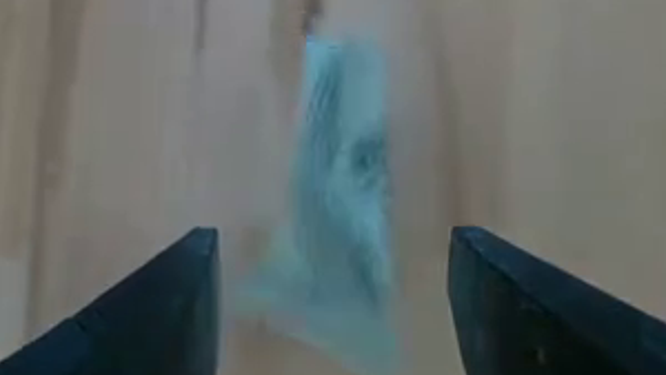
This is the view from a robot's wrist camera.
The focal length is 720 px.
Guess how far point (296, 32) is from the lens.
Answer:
135 millimeters.
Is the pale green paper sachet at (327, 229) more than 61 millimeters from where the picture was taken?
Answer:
Yes.
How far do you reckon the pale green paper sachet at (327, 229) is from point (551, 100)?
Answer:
47 millimeters.
